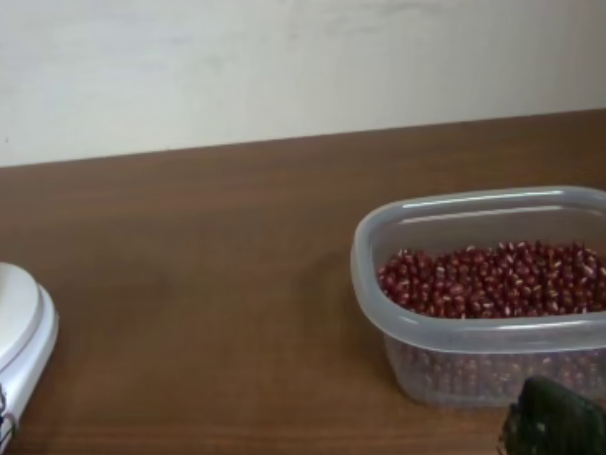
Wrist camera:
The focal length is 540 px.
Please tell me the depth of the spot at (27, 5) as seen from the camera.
53.6 cm
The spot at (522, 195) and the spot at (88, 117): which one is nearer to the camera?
The spot at (522, 195)
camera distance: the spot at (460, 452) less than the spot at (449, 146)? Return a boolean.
True
